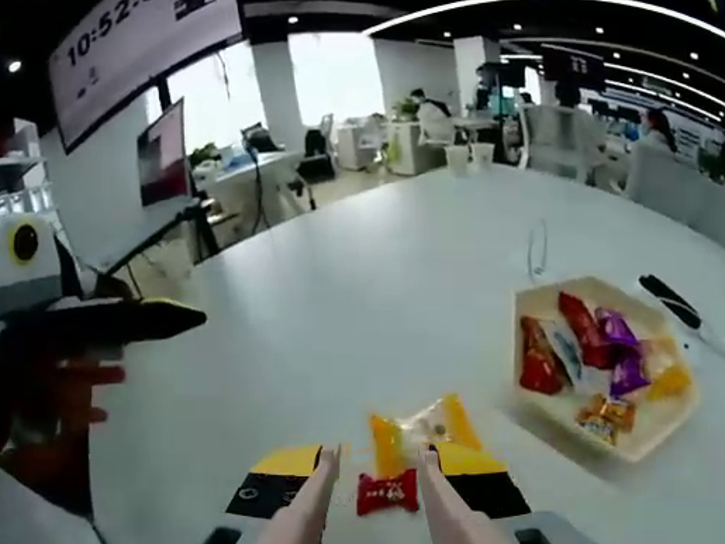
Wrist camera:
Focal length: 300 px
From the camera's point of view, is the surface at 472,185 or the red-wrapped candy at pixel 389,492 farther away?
My answer is the surface at 472,185.
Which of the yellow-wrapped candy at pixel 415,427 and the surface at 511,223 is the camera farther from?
That's the surface at 511,223.
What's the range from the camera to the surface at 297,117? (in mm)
That's 4299 mm.
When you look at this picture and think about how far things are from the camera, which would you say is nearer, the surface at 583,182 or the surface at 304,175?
It's the surface at 583,182.
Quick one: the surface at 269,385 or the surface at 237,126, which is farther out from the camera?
I'd go with the surface at 237,126.
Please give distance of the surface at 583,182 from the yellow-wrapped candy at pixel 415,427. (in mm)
Straight line: 1952 mm.
